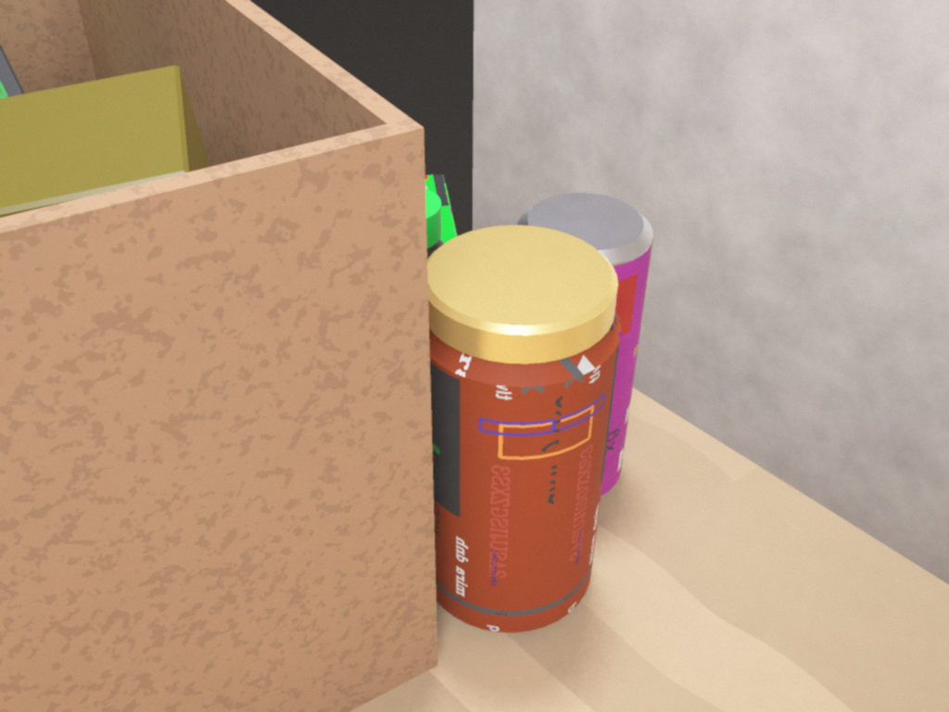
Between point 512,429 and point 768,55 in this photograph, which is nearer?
point 512,429

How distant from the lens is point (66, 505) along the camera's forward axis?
0.239m

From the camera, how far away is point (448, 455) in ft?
1.085

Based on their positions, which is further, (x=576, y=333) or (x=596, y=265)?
(x=596, y=265)

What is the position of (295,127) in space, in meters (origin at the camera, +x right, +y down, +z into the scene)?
(-0.055, -0.070, 0.296)

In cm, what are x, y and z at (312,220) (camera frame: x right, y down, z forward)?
(-3.9, -3.3, 23.4)

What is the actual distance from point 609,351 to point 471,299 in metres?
0.049

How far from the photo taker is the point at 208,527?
0.882 ft

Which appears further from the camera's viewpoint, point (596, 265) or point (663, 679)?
point (663, 679)

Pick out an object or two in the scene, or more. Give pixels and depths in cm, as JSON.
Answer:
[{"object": "jar", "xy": [518, 420], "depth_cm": 30.9}]

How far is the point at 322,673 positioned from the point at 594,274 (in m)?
0.165

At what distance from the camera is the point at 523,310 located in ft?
0.981

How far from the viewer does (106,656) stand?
0.274 meters

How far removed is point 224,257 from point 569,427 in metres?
0.136

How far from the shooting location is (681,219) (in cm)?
86.3

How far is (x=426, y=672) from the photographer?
36.8 cm

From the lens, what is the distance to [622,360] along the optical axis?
0.391 metres

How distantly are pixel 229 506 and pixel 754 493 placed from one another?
0.870 feet
